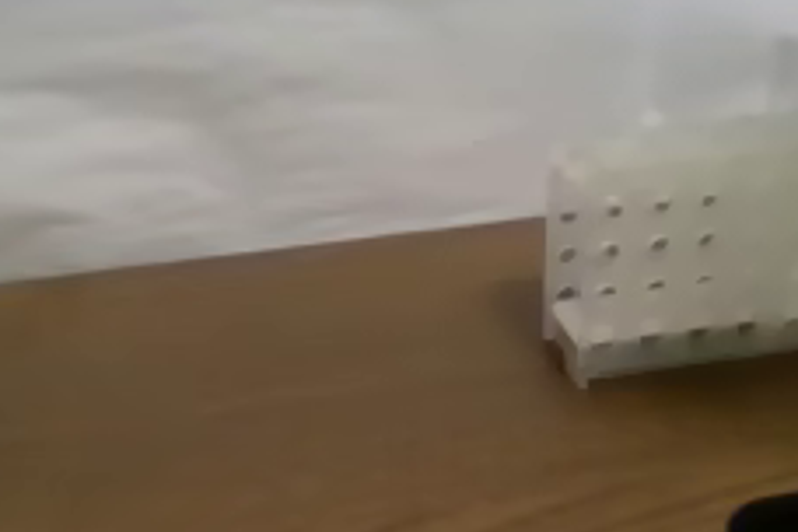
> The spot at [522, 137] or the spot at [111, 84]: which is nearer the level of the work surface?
The spot at [522, 137]
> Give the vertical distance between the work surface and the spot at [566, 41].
Approximately 9.9 centimeters
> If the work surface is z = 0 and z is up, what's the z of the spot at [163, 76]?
Approximately 10.2 centimeters
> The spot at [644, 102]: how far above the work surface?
Approximately 6.1 centimeters
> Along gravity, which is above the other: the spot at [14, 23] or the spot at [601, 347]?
The spot at [14, 23]
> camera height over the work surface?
Approximately 25.3 centimeters
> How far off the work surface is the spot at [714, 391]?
Approximately 0.0 centimeters
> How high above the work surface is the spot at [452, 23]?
Approximately 11.4 centimeters
